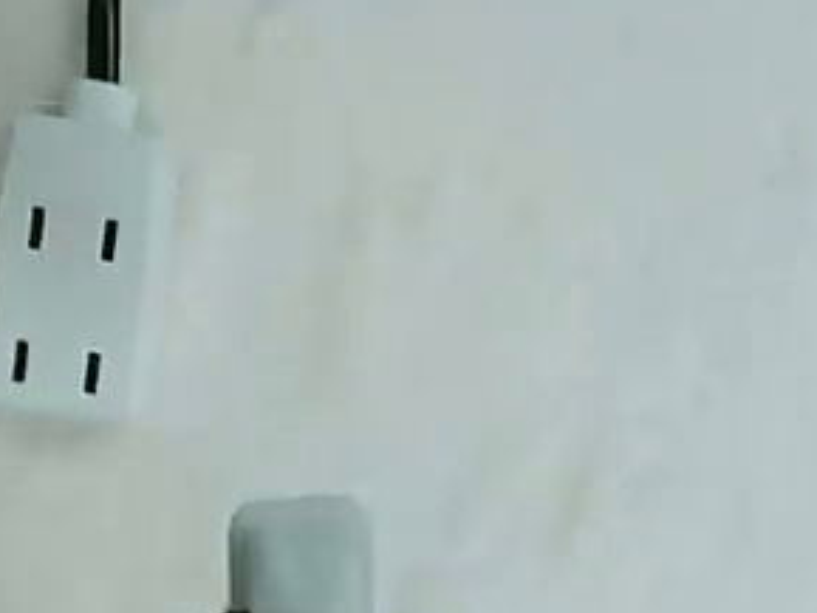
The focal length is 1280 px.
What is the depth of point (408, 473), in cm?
24.1
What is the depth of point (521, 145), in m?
0.231
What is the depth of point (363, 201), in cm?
23.2
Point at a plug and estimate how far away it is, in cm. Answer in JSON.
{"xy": [298, 574], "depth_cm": 13.6}
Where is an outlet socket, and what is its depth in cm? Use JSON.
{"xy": [55, 266], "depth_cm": 22.7}
